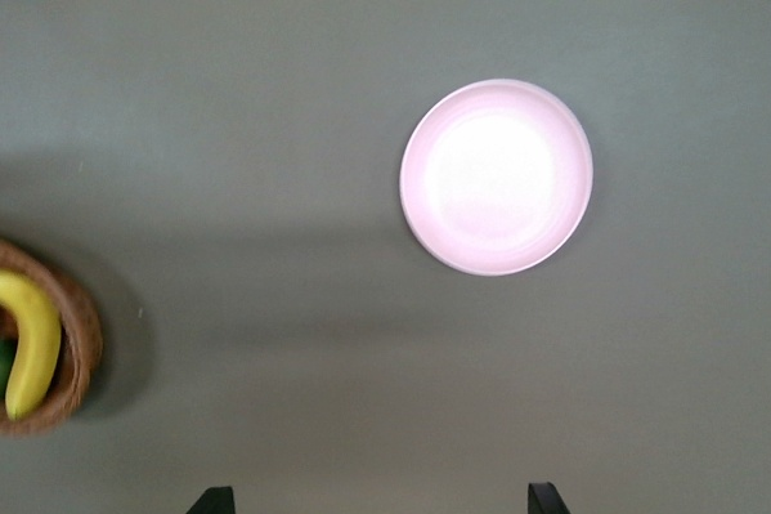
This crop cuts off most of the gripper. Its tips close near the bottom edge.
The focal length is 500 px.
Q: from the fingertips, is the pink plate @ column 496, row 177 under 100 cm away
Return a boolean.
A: true
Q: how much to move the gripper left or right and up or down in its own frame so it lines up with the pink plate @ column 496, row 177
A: right by 10.2 cm, up by 15.9 cm
